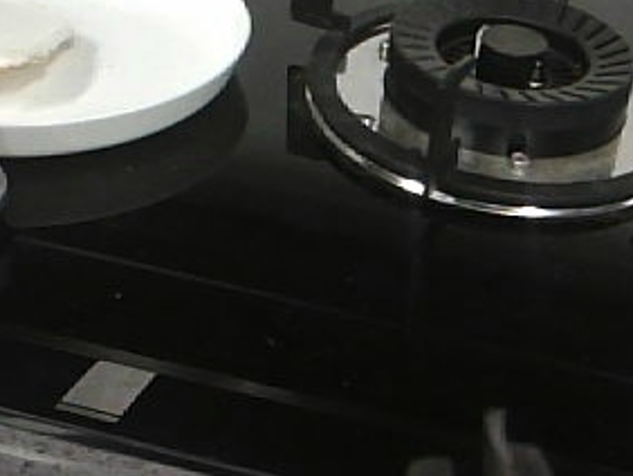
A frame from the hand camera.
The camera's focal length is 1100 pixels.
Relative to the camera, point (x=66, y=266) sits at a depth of 38.5 cm.
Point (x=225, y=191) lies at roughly 42.6 cm from the camera.
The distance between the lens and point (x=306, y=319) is 36.9 cm.
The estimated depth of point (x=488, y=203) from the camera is 42.2 cm.
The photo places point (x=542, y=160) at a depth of 44.4 cm.
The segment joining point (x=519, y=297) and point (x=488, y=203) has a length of 5.1 cm.
